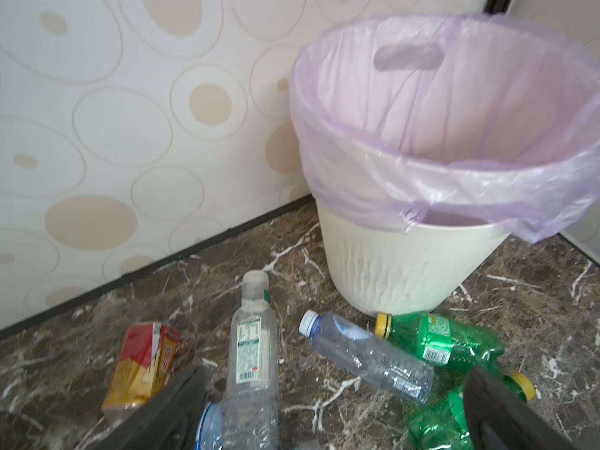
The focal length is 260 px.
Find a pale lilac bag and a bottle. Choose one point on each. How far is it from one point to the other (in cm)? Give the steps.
Pale lilac bag: at (465, 115), depth ~ 35.4 cm
Bottle: at (356, 350), depth ~ 33.4 cm
Difference in the image plane ~ 32.7 cm
Depth difference = 35.4 - 33.4 = 2.0 cm
Total distance = sqrt(difference in the image plane**2 + depth difference**2) = sqrt(32.7**2 + 2.0**2) = 32.8 cm
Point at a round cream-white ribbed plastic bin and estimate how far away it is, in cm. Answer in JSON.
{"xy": [395, 274], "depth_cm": 27.8}
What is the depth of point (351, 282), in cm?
35.2
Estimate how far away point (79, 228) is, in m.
0.40
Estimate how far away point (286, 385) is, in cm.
35.8
